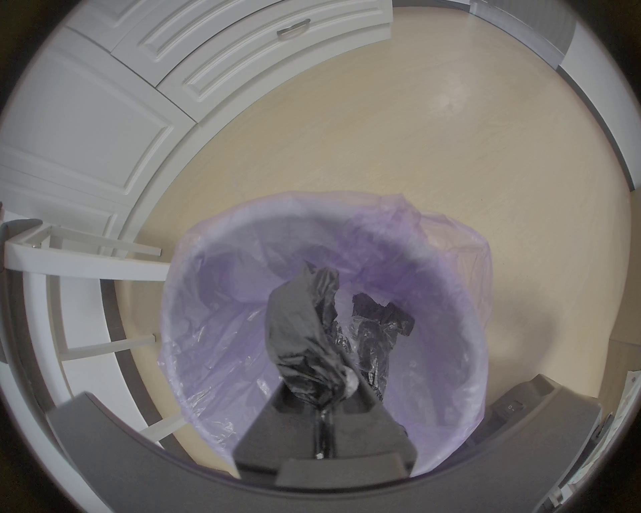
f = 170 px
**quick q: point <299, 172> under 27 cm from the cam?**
no

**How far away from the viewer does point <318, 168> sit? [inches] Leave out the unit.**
13.9

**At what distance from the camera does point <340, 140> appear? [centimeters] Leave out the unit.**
34.8

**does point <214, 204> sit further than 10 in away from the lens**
yes

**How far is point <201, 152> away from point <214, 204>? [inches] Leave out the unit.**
10.1

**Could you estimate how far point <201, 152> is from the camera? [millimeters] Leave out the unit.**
473

